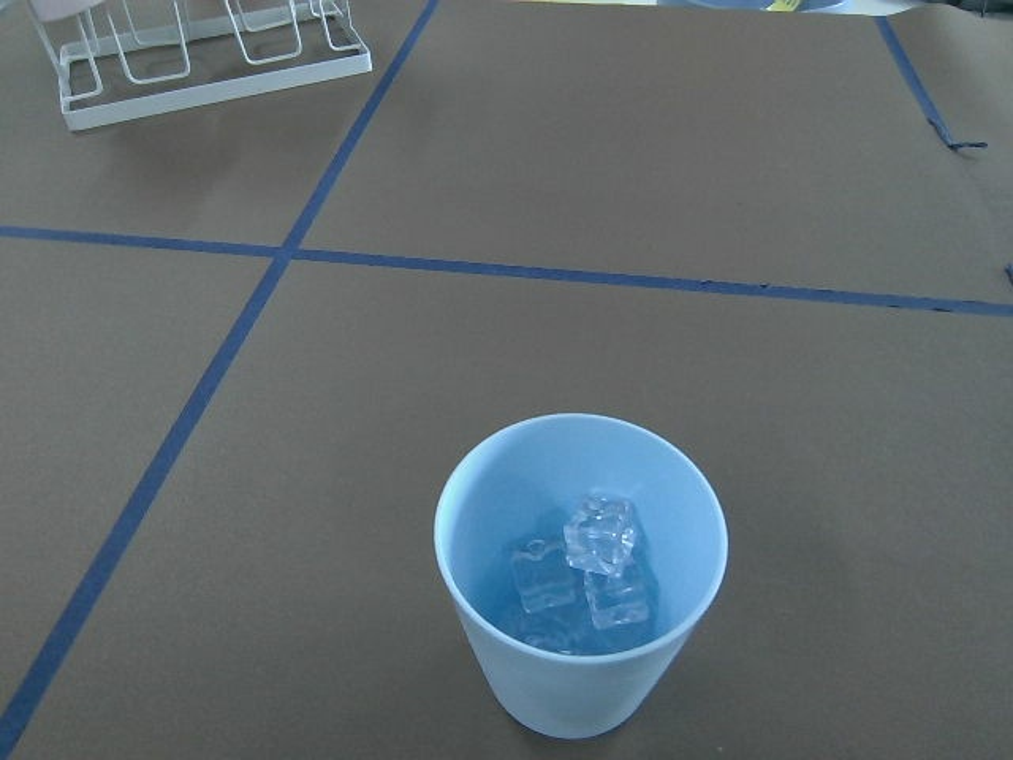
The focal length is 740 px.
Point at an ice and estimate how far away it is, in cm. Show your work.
Location: (599, 534)
Opposite edges: (593, 571), (606, 498)
Apparent size = √((606 - 593)² + (571 - 498)²) = 74 px
Real size ≈ 2.3 cm
Depth = focal length · real size / apparent size = 740 · 2.3 / 74 = 23.0 cm
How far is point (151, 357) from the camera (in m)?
0.367
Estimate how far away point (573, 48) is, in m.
0.610
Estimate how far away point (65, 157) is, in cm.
50.2
